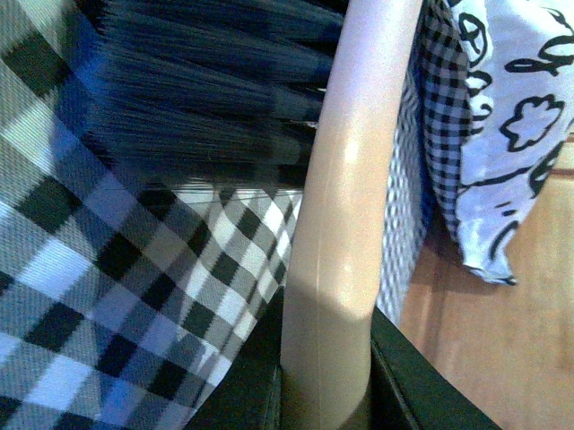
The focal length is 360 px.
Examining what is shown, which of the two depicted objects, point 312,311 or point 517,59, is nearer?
point 312,311

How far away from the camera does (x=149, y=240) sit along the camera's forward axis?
100mm

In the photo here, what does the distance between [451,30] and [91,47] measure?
1.050ft

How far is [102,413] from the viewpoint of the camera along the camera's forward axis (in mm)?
93

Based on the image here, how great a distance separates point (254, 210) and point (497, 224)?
0.440 m

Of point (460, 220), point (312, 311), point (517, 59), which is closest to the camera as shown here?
point (312, 311)

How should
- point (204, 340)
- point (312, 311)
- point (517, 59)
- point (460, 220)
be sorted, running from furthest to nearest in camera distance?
1. point (460, 220)
2. point (517, 59)
3. point (204, 340)
4. point (312, 311)

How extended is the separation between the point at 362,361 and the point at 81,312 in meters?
0.066

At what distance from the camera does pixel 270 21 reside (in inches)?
3.40

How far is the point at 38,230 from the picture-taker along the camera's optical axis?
0.241 feet

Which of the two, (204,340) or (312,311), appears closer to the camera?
(312,311)

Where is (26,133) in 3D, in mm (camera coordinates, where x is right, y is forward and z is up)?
(-51, 69, 17)

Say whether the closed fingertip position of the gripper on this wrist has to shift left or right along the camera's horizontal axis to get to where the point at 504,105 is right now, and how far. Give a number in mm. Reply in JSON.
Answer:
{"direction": "right", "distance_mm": 209}

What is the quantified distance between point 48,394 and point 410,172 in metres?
0.409

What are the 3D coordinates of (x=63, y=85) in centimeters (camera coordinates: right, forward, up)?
(-4.7, 7.4, 2.8)

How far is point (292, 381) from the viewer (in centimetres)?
7.0

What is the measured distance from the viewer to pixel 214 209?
12.3 centimetres

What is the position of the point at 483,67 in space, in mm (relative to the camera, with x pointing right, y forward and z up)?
(178, 319, 137)

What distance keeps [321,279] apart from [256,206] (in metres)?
0.079

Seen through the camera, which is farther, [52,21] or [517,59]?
[517,59]

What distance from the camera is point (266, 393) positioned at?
0.066 m

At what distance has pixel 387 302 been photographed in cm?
38.6

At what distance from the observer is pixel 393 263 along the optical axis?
1.286 feet

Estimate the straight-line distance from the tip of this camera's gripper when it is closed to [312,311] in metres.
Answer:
0.031

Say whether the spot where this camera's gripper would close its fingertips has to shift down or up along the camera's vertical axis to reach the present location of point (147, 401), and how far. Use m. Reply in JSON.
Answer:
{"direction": "down", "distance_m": 0.032}

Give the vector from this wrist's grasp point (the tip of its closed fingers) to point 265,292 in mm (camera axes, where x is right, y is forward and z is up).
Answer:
(-18, 60, -10)
